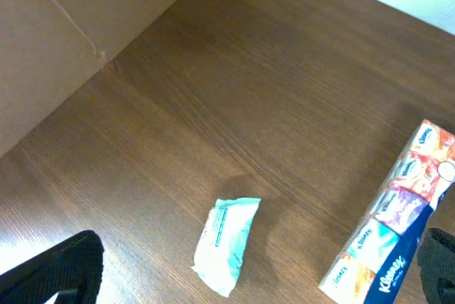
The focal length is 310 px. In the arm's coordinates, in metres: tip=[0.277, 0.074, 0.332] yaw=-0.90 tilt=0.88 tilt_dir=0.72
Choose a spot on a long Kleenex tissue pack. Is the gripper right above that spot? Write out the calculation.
Long Kleenex tissue pack: pixel (361, 282)
Spot straight below the gripper: (286, 270)
Gap right in the picture ~ 0.086 m
Gap up in the picture ~ -0.014 m
Picture right, in the arm's axes = (cos(yaw), sin(yaw)) = (cos(-0.90), sin(-0.90)) = (0.622, -0.783)
Picture up, in the arm's axes = (-sin(yaw), cos(yaw)) = (0.783, 0.622)
Move = gap right * picture right + gap up * picture up = 0.086 * (0.622, -0.783) + (-0.014) * (0.783, 0.622) = (0.043, -0.076) m
Goal = tip + move = (0.277, 0.074) + (0.043, -0.076) = (0.320, -0.002) m
Length of the move = sqrt(0.043**2 + (-0.076)**2) = 0.087 m
Lined up (within 0.02 m)? 0.087 >= 0.02, so no
